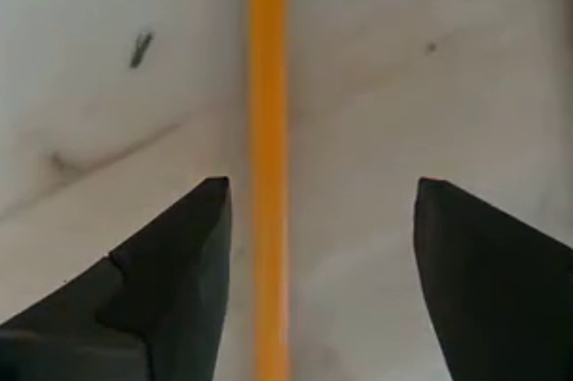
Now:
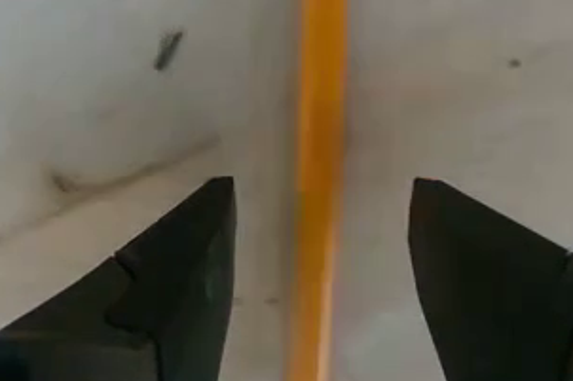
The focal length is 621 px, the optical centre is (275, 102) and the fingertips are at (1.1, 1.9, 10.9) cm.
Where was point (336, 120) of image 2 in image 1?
[284, 101]
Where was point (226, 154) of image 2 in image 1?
[195, 131]
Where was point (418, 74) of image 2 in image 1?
[351, 60]
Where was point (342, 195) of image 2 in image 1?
[291, 161]
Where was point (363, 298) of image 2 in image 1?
[313, 245]
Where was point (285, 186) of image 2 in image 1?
[244, 157]
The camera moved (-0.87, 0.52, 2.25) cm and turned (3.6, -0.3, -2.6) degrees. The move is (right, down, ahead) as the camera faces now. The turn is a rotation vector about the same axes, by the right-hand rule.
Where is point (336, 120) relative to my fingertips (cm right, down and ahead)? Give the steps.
Same point in image 1: (284, 101)
Lens distortion: small
Corrected for the turn = (284, 101) rotated by (-3.6, 0.3, 2.6) degrees = (286, 141)
Disparity in x = 286 − 336 = -50 px
Pixels from centre = 286 − 275 = 11 px
Depth = (focal length × move right − pixels from centre × move ahead) / disparity = (621 × (-0.87) − 11 × 2.25) / (-50) = (-540.27 − 24.75) / (-50) = -565.02 / (-50) = 11.3 cm
Right of the camera = (x − centre x) × depth / focal length = (336 − 275) × 11.3 / 621 = 1.1 cm
Down from the camera = (y − centre y) × depth / focal length = (120 − 102) × 11.3 / 621 = 0.3 cm
From the fingertips = (right, down, depth) − fingertips = (1.1, 0.3, 11.3) − (1.1, 1.9, 10.9) = (0.0, -1.6, 0.4) cm
Between the fingers? maybe
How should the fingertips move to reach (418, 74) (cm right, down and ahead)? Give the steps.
Same point in image 1: (351, 60)
Lens distortion: small
Corrected for the turn = (351, 60) rotated by (-3.6, 0.3, 2.6) degrees = (355, 103)
Disparity in x = 355 − 418 = -63 px
Pixels from centre = 355 − 275 = 80 px
Depth = (focal length × move right − pixels from centre × move ahead) / disparity = (621 × (-0.87) − 80 × 2.25) / (-63) = (-540.27 − 180) / (-63) = -720.27 / (-63) = 11.4 cm
Right of the camera = (x − centre x) × depth / focal length = (418 − 275) × 11.4 / 621 = 2.6 cm
Down from the camera = (y − centre y) × depth / focal length = (74 − 102) × 11.4 / 621 = -0.5 cm
From the fingertips = (right, down, depth) − fingertips = (2.6, -0.5, 11.4) − (1.1, 1.9, 10.9) = (1.5, -2.4, 0.5) cm
Between the fingers? no
